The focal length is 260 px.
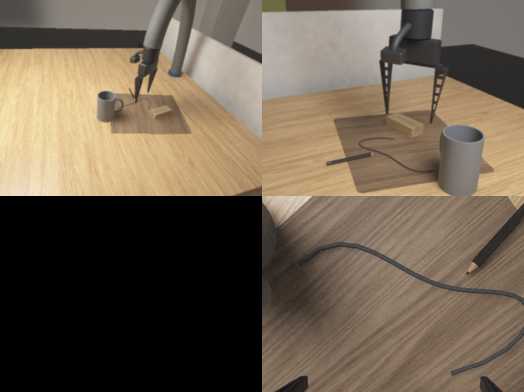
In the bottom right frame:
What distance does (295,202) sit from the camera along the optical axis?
0.719 ft

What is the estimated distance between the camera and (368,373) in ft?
0.747

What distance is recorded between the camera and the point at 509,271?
206 millimetres

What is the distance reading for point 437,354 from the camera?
0.721 feet

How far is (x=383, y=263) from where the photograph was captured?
21.6 centimetres
